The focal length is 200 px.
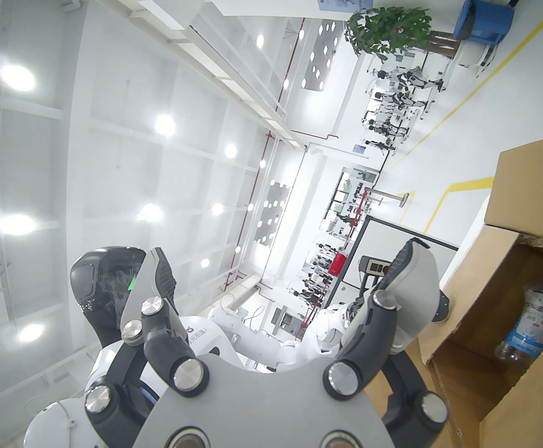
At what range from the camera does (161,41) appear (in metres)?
3.139

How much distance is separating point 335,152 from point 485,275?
5954 mm

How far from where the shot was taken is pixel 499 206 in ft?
0.945

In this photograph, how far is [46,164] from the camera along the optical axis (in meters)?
2.666

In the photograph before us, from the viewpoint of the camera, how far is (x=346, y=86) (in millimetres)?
5181

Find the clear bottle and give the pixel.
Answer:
[523,323]

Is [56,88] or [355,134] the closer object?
[56,88]

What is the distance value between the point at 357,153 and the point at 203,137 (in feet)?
12.812

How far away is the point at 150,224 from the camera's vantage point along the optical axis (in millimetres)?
4174

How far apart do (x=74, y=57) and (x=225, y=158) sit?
320.3 cm

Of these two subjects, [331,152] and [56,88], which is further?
[331,152]

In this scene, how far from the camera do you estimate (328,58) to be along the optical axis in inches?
209.17

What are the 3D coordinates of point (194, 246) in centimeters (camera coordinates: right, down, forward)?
(-187.5, 53.0, 515.5)

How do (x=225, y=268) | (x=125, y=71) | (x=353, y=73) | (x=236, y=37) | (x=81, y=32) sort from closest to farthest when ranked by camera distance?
(x=81, y=32), (x=125, y=71), (x=236, y=37), (x=353, y=73), (x=225, y=268)

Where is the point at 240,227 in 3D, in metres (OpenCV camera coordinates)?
(-0.925, 0.096, 6.672)

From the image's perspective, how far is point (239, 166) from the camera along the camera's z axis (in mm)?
5647

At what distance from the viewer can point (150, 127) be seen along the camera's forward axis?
3627 mm

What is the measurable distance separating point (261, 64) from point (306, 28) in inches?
69.65
